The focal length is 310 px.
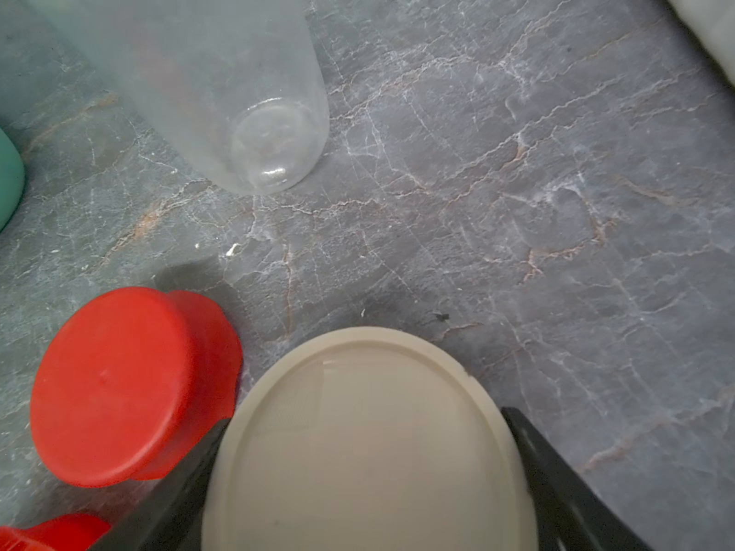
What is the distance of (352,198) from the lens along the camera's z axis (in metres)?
0.152

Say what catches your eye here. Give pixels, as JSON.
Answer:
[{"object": "beige lid", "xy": [366, 476]}]

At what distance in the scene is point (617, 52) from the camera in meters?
0.156

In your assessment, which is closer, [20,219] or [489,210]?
[489,210]

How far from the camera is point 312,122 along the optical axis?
0.447 feet

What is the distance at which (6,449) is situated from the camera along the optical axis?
0.140 metres

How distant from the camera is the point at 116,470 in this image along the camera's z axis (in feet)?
0.334

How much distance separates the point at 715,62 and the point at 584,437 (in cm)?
17.5

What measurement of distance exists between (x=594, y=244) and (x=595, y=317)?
0.030 m

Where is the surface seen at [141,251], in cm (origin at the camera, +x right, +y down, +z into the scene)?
(-11.9, -1.2, 15.9)

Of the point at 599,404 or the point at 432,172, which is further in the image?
the point at 432,172

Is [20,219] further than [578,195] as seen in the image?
Yes

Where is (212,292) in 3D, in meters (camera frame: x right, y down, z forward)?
(-0.075, 0.007, 0.148)

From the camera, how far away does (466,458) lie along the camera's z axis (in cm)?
7.8

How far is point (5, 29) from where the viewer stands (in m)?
0.234

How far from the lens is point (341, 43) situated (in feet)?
0.595

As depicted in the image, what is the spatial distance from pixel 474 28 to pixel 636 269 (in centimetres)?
14.3
